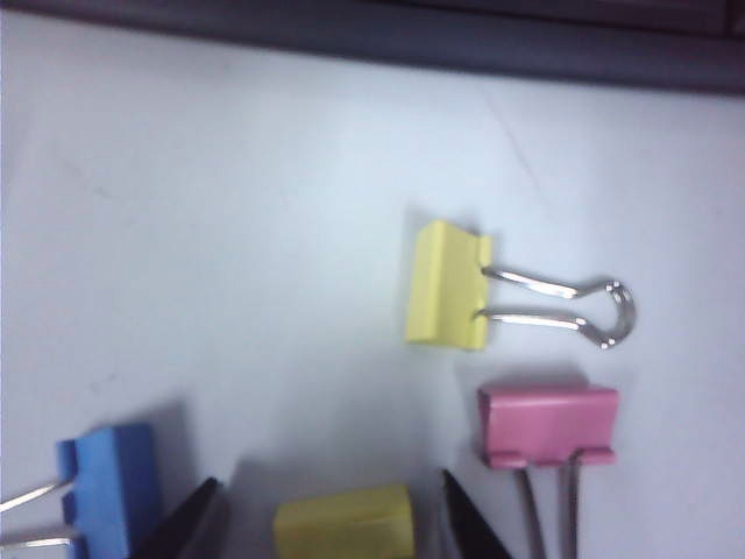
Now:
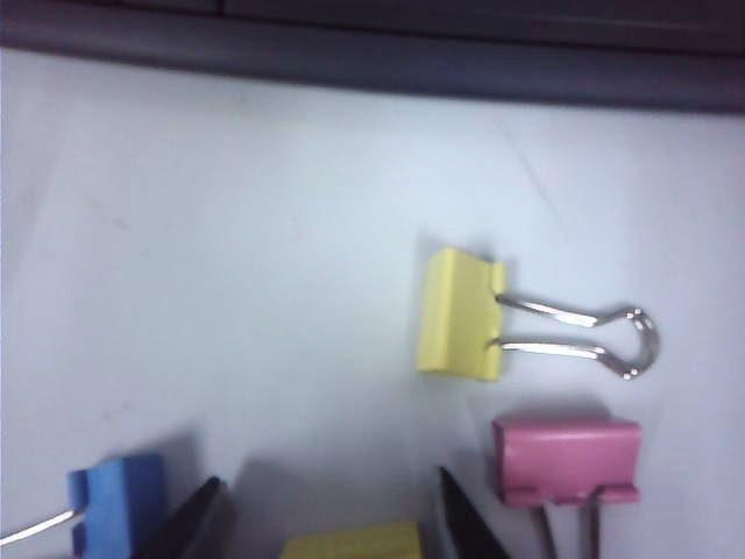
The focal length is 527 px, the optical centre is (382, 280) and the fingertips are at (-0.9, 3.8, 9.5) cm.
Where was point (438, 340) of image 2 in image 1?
[428, 312]
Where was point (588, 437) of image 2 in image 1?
[568, 403]
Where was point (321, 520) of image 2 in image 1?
[313, 486]
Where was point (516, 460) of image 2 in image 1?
[500, 426]
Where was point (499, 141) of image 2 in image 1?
[485, 115]
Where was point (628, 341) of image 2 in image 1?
[606, 313]
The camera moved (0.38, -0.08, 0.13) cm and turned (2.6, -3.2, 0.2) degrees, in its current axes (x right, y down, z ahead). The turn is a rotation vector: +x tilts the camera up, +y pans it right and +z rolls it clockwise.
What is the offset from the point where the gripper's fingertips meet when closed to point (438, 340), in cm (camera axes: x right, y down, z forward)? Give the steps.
Match in image 1: (428, 312)
Lens distortion: small
With the camera's turn undone = (428, 312) rotated by (-2.6, 3.2, -0.2) degrees = (458, 336)
Disparity in x = 458 - 438 = 20 px
Pixels from centre = 458 - 382 = 76 px
Depth = (focal length × move right - pixels from centre × move ahead) / disparity = (527 × 0.38 - 76 × 0.13) / 20 = (200.26 - 9.88) / 20 = 190.38 / 20 = 9.5 cm
Right of the camera = (x - centre x) × depth / focal length = (438 - 382) × 9.5 / 527 = 1.0 cm
Down from the camera = (y - centre y) × depth / focal length = (340 - 280) × 9.5 / 527 = 1.1 cm
Offset = (right, down, depth) - fingertips = (1.0, 1.1, 9.5) - (-0.9, 3.8, 9.5) = (1.9, -2.7, 0.0) cm
If I closed now, would that point be between the fingertips? no
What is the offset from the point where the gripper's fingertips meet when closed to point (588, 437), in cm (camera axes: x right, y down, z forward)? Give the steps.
Match in image 1: (568, 403)
Lens distortion: small
With the camera's turn undone = (568, 403) rotated by (-2.6, 3.2, -0.2) degrees = (605, 431)
Disparity in x = 605 - 588 = 17 px
Pixels from centre = 605 - 382 = 223 px
Depth = (focal length × move right - pixels from centre × move ahead) / disparity = (527 × 0.38 - 223 × 0.13) / 17 = (200.26 - 28.99) / 17 = 171.27 / 17 = 10.1 cm
Right of the camera = (x - centre x) × depth / focal length = (588 - 382) × 10.1 / 527 = 3.9 cm
Down from the camera = (y - centre y) × depth / focal length = (437 - 280) × 10.1 / 527 = 3.0 cm
Offset = (right, down, depth) - fingertips = (3.9, 3.0, 10.1) - (-0.9, 3.8, 9.5) = (4.8, -0.8, 0.6) cm
If I closed now, would that point be between the fingertips? maybe
